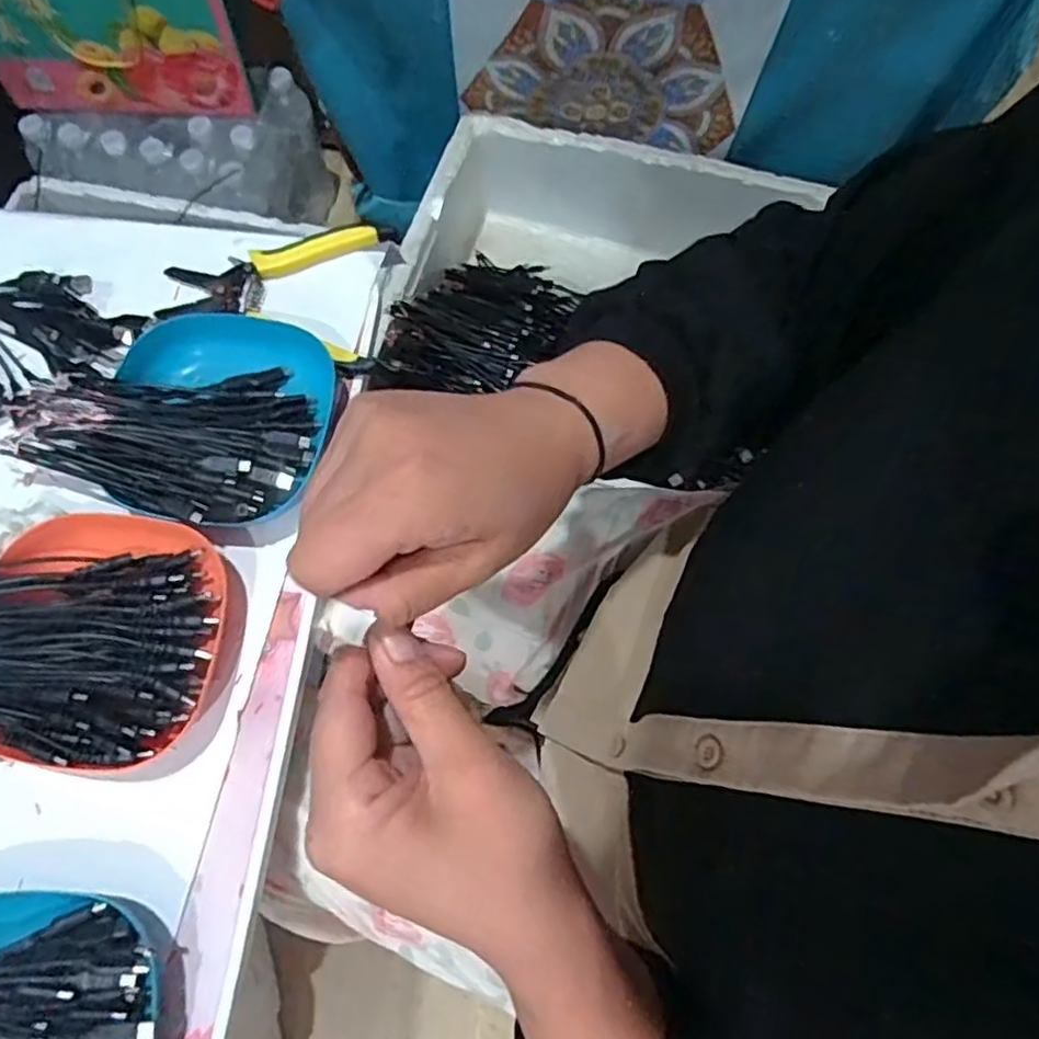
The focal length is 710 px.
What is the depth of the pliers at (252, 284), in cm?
49.1
